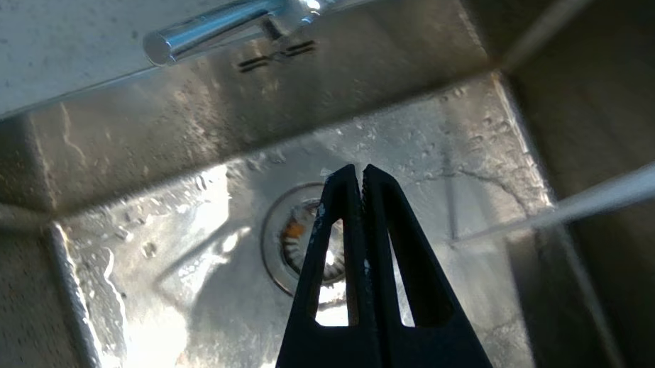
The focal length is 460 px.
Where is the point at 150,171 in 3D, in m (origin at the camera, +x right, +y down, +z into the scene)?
(-0.165, -0.011, 0.425)

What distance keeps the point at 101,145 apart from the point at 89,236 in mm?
161

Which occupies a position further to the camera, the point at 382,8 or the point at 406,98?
the point at 406,98

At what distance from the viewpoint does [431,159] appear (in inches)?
19.22

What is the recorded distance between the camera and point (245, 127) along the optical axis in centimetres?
41.0

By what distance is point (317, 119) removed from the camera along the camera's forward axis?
17.98 inches

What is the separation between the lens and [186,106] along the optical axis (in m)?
0.328

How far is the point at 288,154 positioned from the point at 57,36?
10.14 inches

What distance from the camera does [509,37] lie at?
16.89 inches

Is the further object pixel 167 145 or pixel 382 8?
pixel 167 145

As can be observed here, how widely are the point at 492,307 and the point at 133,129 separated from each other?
14.76 inches

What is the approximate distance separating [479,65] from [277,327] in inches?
13.16

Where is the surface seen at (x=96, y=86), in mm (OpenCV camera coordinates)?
(-132, -55, 261)

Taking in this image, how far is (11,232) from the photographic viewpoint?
39.7cm

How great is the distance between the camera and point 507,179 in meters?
0.491

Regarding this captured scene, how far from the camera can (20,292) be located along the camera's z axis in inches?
15.16

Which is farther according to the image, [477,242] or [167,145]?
[477,242]
